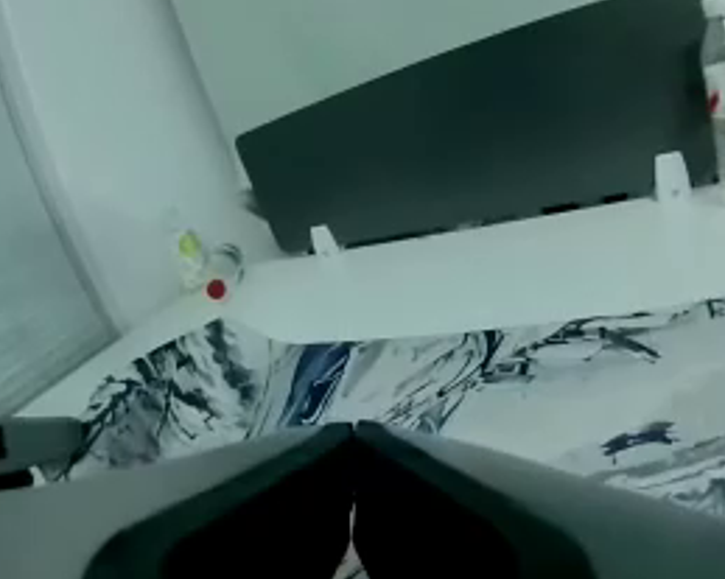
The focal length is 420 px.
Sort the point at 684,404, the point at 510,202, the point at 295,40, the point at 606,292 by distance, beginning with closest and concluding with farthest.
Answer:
the point at 684,404 < the point at 606,292 < the point at 510,202 < the point at 295,40

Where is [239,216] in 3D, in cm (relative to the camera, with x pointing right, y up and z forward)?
(-30.4, 17.3, 100.5)

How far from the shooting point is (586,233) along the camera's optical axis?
0.464m

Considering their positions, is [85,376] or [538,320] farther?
[85,376]

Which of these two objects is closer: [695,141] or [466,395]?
[466,395]

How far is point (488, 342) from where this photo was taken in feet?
1.203

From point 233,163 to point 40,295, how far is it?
1.755 feet

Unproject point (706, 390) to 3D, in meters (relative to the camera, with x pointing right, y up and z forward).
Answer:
(0.216, -0.072, 0.229)

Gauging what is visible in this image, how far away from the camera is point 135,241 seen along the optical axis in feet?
2.537

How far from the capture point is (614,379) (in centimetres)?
27.4

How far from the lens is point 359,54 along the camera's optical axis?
2.250 feet

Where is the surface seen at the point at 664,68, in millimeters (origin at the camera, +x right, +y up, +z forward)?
(346, 235, 375)

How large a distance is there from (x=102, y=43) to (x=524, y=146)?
0.830 metres

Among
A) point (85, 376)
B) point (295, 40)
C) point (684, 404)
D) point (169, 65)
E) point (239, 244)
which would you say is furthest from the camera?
point (239, 244)

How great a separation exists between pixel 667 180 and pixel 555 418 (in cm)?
36.4

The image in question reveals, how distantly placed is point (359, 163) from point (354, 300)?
0.213 m

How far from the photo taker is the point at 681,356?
0.854 feet

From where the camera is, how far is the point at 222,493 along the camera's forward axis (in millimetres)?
71

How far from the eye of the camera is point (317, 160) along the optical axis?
2.090ft

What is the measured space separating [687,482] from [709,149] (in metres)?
0.415

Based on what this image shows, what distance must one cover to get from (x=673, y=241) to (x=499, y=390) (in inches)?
9.87

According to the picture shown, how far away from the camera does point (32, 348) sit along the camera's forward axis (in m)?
0.623

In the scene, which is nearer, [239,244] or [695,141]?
[695,141]
